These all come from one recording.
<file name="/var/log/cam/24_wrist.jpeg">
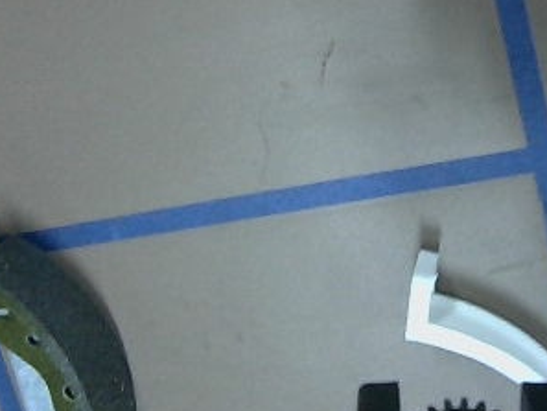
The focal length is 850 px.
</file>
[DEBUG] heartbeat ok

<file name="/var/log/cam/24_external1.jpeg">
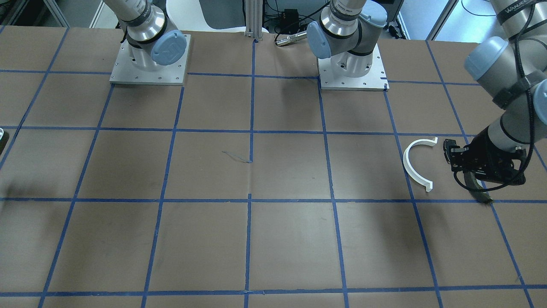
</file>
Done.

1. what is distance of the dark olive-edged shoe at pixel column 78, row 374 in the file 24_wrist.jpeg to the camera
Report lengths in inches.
Approx. 13.4 inches.
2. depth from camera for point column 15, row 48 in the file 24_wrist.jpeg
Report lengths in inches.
Approx. 13.2 inches.
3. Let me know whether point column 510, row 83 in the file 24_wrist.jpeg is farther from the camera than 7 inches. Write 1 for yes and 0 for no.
1
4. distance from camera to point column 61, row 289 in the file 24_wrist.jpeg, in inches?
Approx. 13.9 inches.
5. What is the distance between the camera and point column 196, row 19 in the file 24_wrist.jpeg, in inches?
Approx. 12.4 inches.
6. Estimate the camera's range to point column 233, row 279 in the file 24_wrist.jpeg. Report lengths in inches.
Approx. 13.6 inches.
